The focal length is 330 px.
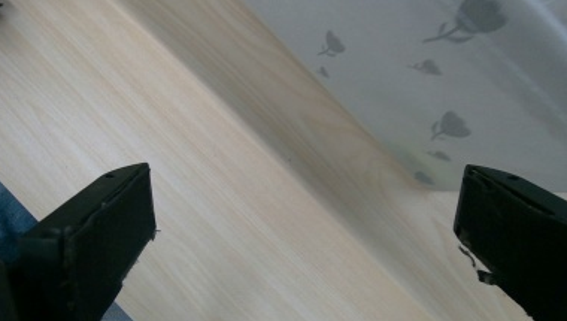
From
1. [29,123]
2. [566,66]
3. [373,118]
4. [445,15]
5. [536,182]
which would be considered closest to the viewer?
[566,66]

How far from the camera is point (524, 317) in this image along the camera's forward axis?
12.23 inches

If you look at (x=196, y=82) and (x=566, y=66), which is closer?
(x=566, y=66)

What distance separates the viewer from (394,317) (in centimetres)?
30.2

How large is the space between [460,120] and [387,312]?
199 mm

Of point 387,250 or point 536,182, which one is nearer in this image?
point 536,182

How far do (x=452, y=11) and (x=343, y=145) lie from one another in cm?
18.0

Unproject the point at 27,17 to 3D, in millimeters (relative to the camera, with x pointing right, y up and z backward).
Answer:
(-251, 141, -306)

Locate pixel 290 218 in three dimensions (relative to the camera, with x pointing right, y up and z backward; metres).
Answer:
(0.006, -0.054, -0.304)

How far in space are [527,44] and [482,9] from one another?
21mm

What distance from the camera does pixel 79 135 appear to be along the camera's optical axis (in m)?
0.299

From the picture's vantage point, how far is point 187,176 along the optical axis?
30.2cm

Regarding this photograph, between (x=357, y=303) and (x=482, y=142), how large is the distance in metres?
0.187

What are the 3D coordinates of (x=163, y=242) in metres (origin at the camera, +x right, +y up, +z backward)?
(-0.111, -0.075, -0.296)

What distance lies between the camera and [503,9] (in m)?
0.124

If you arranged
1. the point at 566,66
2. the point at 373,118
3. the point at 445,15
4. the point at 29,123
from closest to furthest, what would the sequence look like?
the point at 566,66
the point at 445,15
the point at 373,118
the point at 29,123

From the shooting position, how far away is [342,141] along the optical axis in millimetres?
312

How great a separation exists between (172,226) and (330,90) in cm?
19.4

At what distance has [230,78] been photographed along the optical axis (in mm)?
311

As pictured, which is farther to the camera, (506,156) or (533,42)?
(506,156)

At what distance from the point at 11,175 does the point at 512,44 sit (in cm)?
38.6

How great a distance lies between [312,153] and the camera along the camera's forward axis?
0.310 meters

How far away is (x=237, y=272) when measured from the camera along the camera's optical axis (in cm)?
29.7
